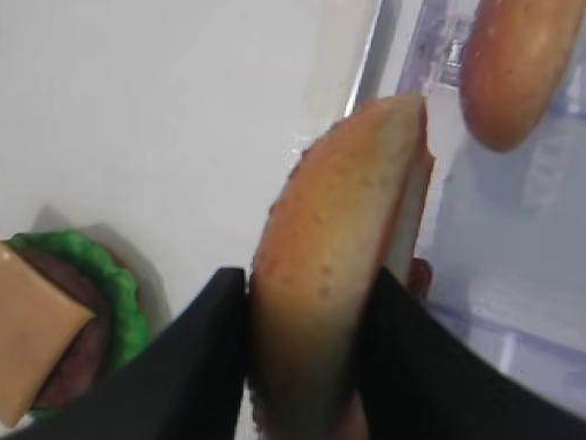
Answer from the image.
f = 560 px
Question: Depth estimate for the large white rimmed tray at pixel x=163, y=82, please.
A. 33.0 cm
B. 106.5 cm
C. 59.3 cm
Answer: A.

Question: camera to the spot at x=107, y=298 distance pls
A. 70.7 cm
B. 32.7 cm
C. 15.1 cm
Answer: B.

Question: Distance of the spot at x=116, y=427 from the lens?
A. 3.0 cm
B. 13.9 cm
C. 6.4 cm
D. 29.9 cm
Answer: C.

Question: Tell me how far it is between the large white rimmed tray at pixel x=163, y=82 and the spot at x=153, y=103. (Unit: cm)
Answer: 1.5 cm

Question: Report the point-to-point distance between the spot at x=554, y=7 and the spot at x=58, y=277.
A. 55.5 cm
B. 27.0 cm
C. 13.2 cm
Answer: B.

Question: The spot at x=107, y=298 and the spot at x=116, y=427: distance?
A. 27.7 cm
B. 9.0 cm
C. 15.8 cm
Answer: A.

